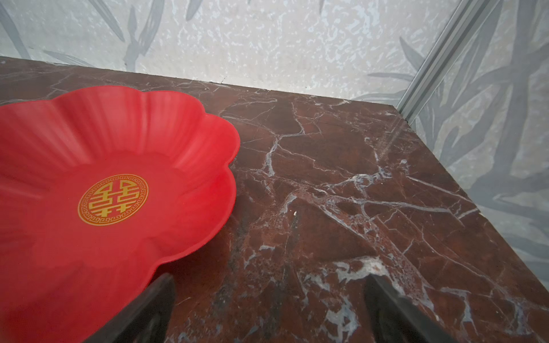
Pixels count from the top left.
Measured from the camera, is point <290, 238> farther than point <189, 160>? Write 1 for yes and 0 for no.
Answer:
0
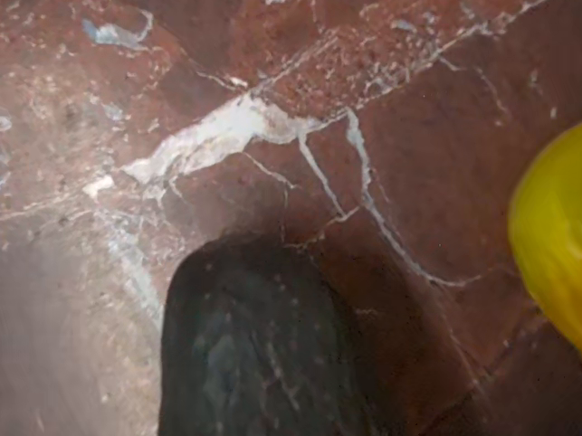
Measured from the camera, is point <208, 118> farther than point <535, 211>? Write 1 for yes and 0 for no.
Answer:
1
